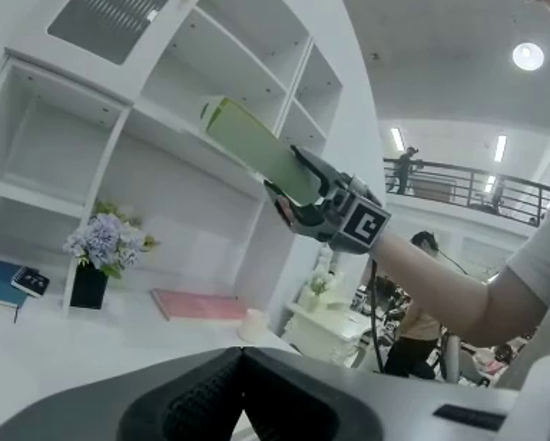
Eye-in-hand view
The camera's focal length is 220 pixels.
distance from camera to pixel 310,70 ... 0.88m
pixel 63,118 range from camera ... 0.40m
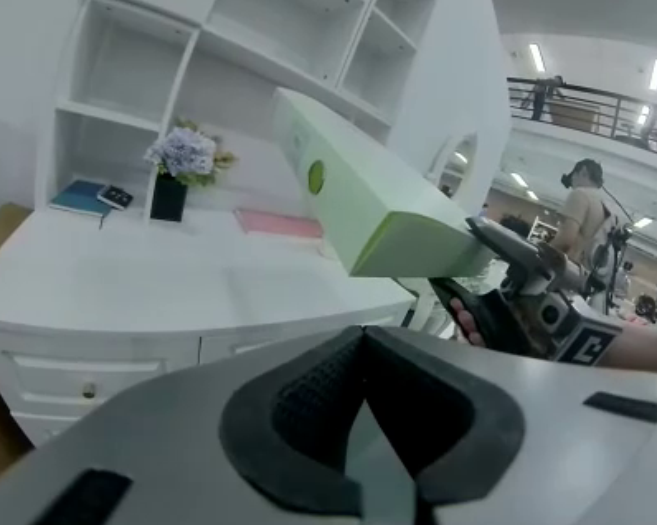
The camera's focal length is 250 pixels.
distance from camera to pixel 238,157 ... 0.81m
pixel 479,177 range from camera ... 1.81m
